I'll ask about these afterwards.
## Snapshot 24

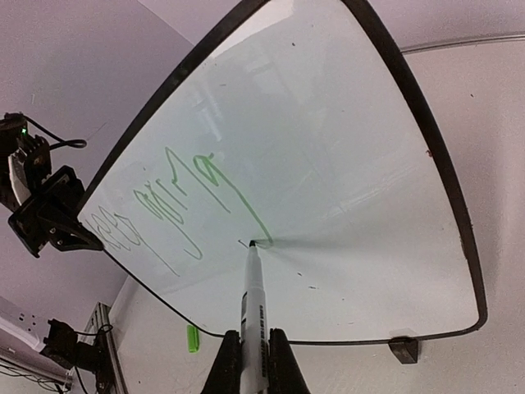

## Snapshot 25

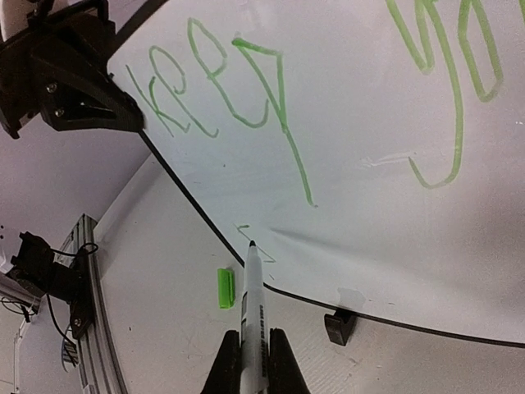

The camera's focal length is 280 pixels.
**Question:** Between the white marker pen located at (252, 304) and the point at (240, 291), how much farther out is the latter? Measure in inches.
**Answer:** 6.3

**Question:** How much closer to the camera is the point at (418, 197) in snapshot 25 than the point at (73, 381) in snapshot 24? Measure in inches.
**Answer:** 20.3

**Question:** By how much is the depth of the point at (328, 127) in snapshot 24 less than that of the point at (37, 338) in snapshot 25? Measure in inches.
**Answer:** 16.0

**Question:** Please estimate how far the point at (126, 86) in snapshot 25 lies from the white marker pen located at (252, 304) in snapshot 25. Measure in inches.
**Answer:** 4.7

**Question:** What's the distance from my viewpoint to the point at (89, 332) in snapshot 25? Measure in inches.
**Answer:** 14.3

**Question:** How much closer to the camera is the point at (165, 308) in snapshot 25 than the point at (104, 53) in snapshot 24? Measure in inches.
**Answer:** 10.9

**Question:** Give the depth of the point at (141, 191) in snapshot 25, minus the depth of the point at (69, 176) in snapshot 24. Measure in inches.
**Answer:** 9.0

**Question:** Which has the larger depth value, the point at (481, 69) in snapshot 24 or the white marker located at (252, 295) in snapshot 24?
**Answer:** point at (481, 69) in snapshot 24

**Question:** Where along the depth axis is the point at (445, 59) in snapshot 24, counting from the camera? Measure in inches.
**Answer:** 11.1

